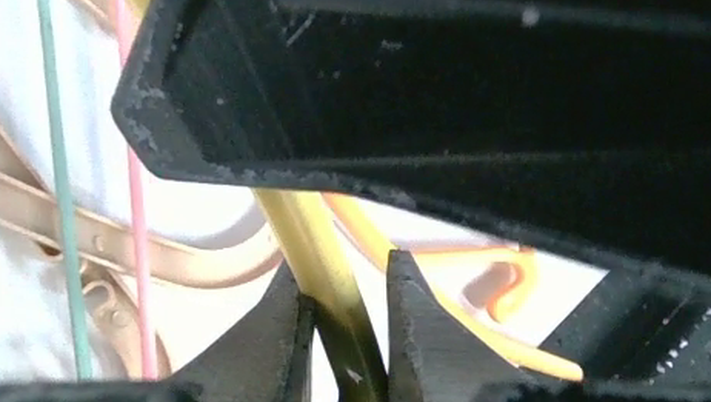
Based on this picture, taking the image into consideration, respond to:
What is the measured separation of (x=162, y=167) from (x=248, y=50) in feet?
0.09

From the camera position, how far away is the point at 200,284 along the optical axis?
0.780ft

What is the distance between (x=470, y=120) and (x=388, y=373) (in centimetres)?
3.6

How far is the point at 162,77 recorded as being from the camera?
74 mm

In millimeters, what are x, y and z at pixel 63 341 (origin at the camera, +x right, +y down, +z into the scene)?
(-99, 48, 226)

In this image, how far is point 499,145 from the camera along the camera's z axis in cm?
6.0

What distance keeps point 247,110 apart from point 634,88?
0.129 ft

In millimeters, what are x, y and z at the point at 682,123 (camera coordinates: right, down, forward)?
(25, -6, 50)

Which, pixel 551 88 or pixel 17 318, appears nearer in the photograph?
pixel 551 88

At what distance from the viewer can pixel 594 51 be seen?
50 millimetres

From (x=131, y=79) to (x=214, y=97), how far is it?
11 millimetres

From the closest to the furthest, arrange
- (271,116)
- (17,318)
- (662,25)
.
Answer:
(662,25)
(271,116)
(17,318)

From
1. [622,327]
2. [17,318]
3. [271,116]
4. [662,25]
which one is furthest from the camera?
[622,327]

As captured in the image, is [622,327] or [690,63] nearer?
[690,63]

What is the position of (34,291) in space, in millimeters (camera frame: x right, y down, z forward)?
(-110, 31, 228)

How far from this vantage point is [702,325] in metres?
0.29

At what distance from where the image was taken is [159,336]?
9.11 inches

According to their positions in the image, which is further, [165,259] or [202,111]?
[165,259]

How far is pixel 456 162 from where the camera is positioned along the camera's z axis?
0.06m

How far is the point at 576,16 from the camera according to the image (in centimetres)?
4.9

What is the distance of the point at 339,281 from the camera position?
0.355 feet

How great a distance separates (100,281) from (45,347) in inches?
1.10
